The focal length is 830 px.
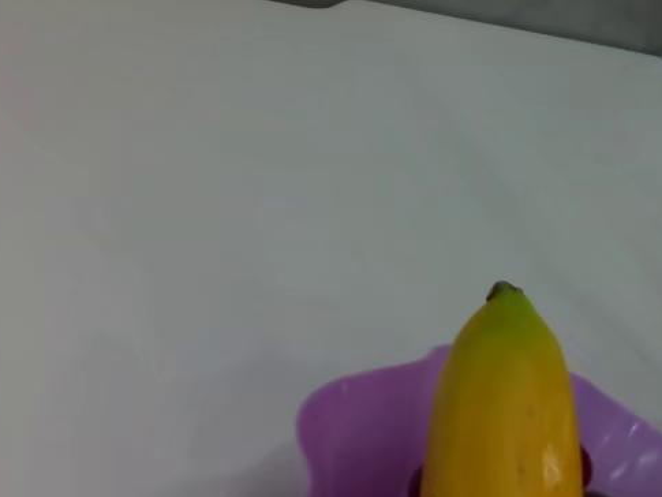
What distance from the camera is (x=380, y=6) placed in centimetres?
59.8

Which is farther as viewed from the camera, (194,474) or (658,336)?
(658,336)

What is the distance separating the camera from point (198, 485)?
0.871 ft

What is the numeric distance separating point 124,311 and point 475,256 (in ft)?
0.649

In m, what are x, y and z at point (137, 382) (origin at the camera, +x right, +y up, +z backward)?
(-0.066, -0.046, -0.280)

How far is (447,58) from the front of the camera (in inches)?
22.84

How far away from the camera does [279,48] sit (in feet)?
1.575

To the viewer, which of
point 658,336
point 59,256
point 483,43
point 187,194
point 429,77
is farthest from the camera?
point 483,43

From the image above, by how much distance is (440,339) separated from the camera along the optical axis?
0.368 m

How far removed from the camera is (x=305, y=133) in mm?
433

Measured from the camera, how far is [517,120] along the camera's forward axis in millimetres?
561

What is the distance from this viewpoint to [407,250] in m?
0.404

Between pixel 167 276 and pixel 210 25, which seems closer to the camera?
pixel 167 276

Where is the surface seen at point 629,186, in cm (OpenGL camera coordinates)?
(19.9, 4.1, -56.9)

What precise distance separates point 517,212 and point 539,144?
3.71 inches

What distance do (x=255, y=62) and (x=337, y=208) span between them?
10.9 cm

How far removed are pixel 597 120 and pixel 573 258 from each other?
7.55 inches

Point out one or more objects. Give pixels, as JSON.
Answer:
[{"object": "fruit", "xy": [501, 460]}]
